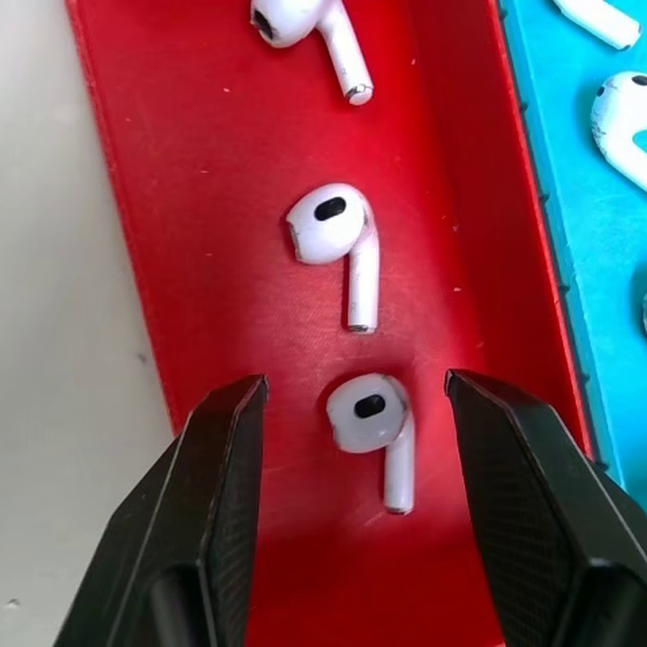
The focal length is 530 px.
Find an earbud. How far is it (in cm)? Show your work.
Pixel: (634, 104)
Endpoints: (627, 72), (640, 185)
Size in pixels = √((640 − 627)² + (185 − 72)²) = 114 px
Real size ≈ 2.8 cm
Depth = focal length × real size / size in pixels = 530 × 2.8 / 114 = 13.0 cm
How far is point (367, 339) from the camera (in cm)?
12.5
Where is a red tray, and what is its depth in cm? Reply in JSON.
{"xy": [223, 127], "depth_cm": 11.9}
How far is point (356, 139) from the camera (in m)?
0.125
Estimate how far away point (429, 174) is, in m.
0.129
